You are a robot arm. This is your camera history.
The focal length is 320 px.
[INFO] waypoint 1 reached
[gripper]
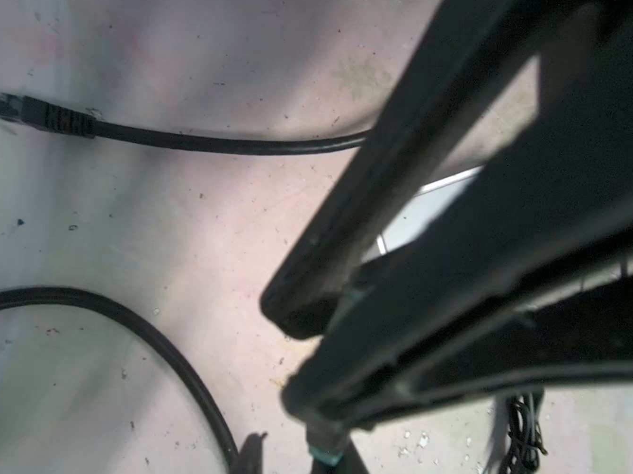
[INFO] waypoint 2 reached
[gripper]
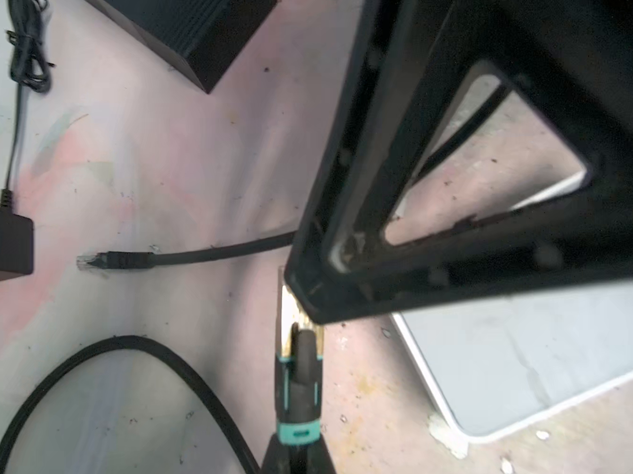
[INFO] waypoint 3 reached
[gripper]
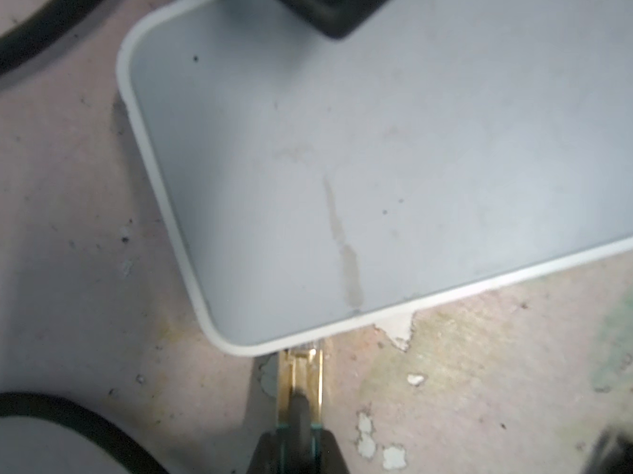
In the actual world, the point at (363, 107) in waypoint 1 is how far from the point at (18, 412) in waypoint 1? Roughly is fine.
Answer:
Around 210mm
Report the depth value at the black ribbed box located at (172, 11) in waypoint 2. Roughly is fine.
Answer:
Around 178mm
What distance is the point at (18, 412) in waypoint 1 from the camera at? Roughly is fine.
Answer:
Around 120mm
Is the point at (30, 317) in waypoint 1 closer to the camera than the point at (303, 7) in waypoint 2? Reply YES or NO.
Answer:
YES
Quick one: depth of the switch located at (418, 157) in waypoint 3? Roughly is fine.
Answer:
Around 76mm
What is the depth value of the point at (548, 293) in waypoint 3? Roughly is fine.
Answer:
Around 89mm
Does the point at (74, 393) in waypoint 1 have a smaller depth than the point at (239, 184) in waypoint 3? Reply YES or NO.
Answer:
NO
